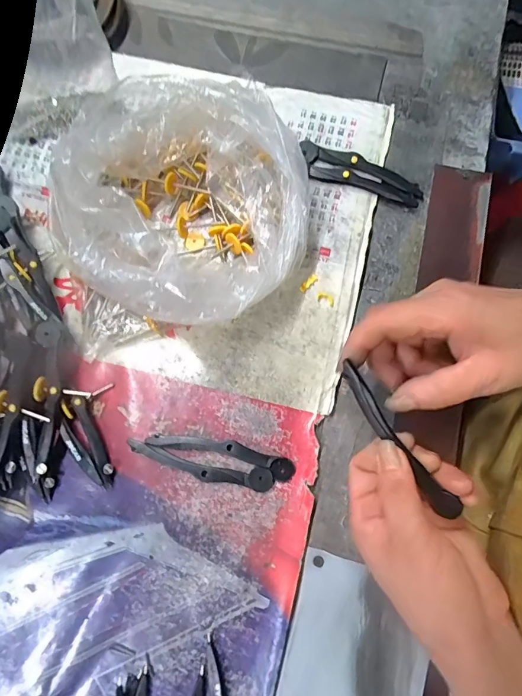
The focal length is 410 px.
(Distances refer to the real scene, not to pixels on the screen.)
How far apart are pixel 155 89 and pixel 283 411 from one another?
0.25 metres

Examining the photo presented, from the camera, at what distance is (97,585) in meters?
0.30

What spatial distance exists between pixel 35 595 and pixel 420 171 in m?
0.45

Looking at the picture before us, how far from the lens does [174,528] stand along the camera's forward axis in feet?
1.01

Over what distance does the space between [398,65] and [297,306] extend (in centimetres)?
24.1

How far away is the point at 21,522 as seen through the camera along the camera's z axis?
310 mm

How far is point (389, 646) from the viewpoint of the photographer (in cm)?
28.3

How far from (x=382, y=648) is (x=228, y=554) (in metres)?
0.12

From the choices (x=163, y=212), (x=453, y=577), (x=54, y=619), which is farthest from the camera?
(x=163, y=212)

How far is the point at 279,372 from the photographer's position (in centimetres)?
32.9

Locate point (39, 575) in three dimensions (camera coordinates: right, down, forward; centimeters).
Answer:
(-16.1, 16.5, 30.1)

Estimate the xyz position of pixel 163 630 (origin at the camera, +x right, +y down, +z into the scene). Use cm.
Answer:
(-6.9, 20.2, 29.6)

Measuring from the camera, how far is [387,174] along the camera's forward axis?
348 mm

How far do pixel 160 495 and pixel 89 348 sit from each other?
127mm

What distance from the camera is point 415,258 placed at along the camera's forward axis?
0.34 metres

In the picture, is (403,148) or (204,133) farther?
(403,148)

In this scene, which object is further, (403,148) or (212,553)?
(403,148)

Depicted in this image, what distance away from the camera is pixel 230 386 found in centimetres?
32.7

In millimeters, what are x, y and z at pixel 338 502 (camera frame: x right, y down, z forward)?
(58, 116, 312)

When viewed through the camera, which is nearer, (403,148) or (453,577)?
(453,577)

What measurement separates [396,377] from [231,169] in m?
0.20

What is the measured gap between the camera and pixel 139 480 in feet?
1.03

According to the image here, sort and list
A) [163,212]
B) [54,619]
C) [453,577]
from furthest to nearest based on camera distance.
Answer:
[163,212] > [54,619] > [453,577]
